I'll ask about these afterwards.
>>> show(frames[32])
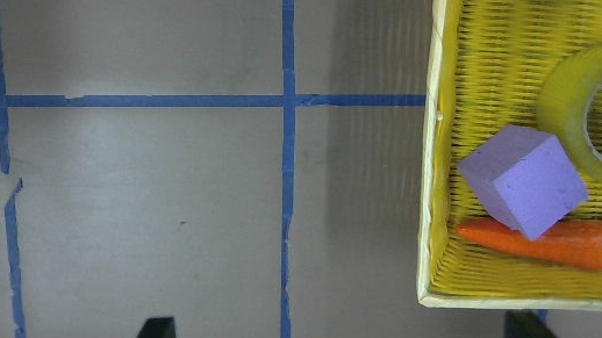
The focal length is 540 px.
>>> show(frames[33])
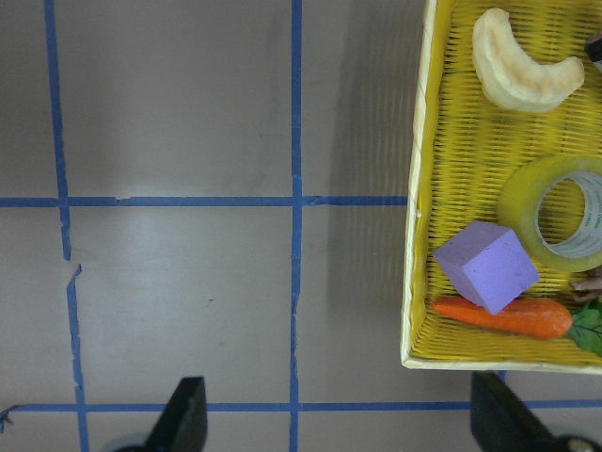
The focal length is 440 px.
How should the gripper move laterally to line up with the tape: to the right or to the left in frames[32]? right
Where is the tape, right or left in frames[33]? right
